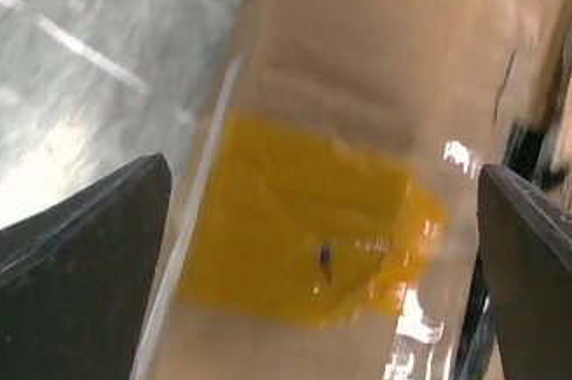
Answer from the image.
Q1. I need to line up with the yellow label at <318, 230>. How far sideways in millimeters? Return JSON. Positive means right.
A1. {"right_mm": -2}

